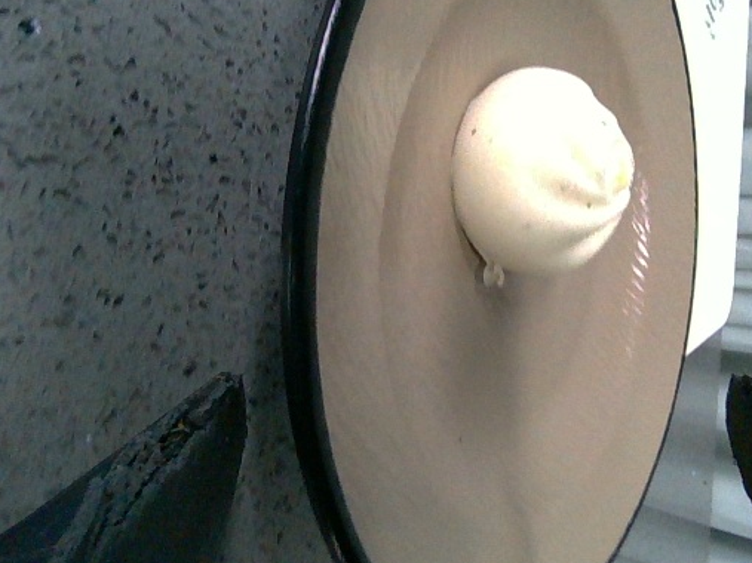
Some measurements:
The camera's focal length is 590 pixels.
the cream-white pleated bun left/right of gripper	right
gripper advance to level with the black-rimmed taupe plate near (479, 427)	5.3 cm
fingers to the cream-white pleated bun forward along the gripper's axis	6.0 cm
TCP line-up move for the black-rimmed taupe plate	0.8 cm right / 6.2 cm down
